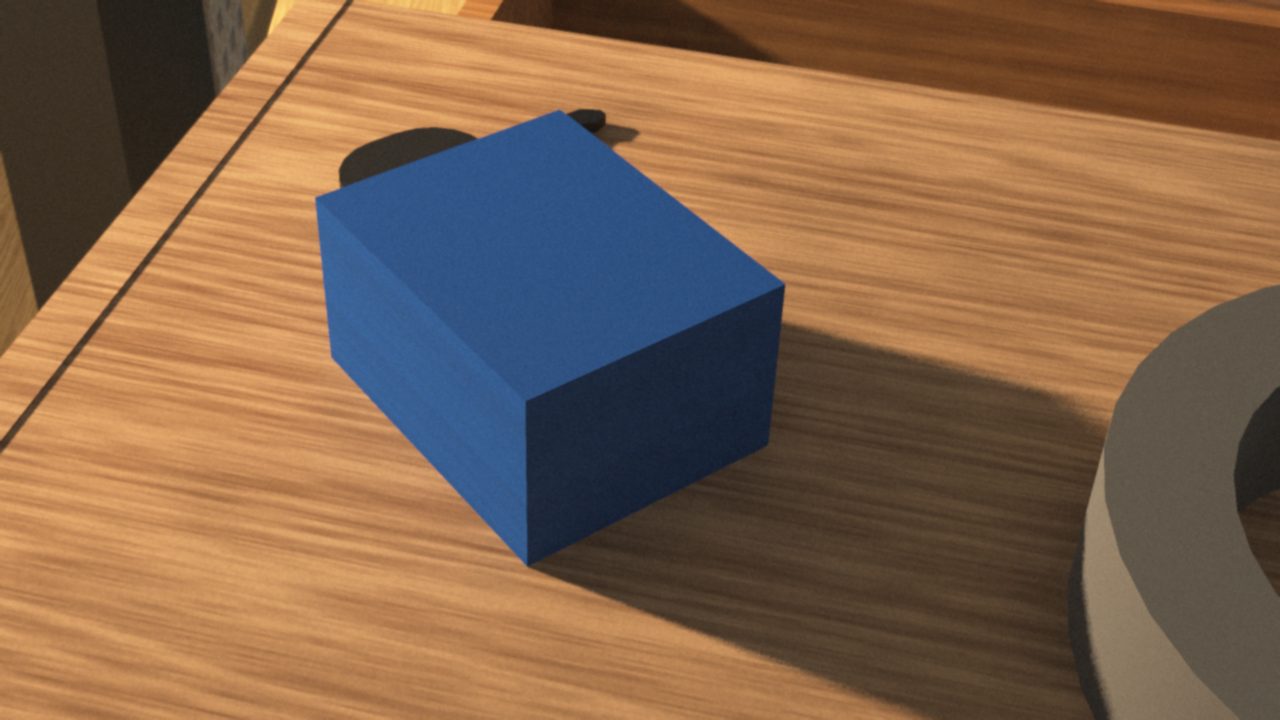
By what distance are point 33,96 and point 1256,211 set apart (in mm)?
1513

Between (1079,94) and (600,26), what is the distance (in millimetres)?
122

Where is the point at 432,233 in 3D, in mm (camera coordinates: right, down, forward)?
(-29, -17, 244)

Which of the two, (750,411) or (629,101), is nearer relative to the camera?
(750,411)

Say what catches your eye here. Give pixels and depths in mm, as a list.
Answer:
- block [549,328]: 229 mm

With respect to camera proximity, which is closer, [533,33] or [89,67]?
[533,33]

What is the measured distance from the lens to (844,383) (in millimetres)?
268

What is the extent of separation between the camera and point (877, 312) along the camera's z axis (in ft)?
0.92

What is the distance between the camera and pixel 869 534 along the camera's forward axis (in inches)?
9.59

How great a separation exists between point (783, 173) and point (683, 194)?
0.063ft

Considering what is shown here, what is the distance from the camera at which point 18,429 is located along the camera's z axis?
0.25 metres

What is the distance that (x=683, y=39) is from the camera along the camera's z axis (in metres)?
0.45

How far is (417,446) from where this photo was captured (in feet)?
0.83

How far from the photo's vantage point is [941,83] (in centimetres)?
44.3

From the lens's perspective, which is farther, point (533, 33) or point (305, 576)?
point (533, 33)

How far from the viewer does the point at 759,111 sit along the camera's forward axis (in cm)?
32.7

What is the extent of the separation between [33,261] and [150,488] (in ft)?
5.31

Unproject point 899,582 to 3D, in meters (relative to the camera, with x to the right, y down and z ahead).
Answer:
(0.035, 0.030, 0.237)
